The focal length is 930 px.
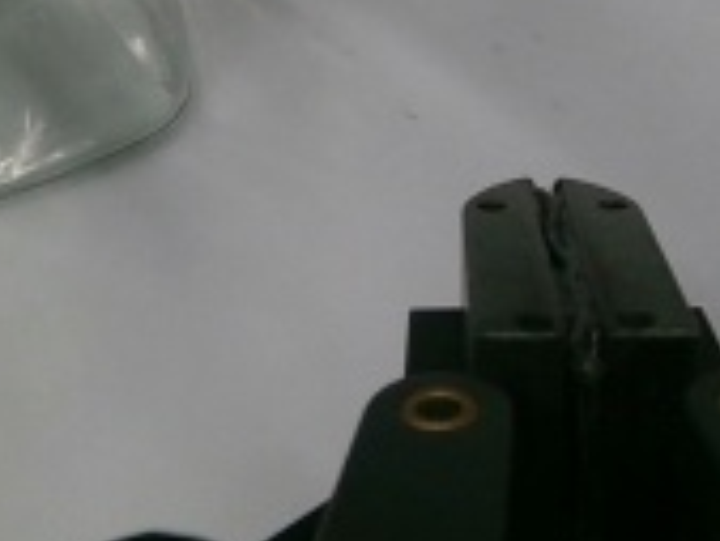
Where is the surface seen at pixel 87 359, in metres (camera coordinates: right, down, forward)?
(-0.058, 0.019, 0.212)

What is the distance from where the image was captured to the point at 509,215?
0.106 meters

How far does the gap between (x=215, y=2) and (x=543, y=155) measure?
3.86 inches

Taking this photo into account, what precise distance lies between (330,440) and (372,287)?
34mm

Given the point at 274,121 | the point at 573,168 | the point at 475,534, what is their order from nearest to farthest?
the point at 475,534 < the point at 573,168 < the point at 274,121

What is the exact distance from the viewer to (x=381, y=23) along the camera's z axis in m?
0.231

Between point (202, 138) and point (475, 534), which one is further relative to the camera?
point (202, 138)

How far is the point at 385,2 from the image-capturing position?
0.234 m

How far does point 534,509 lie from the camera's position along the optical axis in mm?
80

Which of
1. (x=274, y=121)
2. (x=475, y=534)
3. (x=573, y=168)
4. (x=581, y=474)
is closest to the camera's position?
(x=475, y=534)

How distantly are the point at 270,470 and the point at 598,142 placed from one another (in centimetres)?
10.1

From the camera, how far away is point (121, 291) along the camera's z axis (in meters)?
0.217

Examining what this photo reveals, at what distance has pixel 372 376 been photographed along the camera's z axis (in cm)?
19.7

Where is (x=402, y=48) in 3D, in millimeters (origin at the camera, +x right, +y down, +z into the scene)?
(11, -55, 227)

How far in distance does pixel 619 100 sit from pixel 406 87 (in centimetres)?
5.1

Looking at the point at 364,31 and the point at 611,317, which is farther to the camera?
the point at 364,31

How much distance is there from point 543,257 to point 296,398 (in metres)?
0.114

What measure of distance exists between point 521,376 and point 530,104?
14.5 cm

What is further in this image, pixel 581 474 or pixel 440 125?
pixel 440 125

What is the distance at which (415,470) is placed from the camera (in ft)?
0.217

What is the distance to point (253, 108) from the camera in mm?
229

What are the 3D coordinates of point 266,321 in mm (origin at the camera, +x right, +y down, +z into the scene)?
(-20, 11, 207)

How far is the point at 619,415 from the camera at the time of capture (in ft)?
0.253
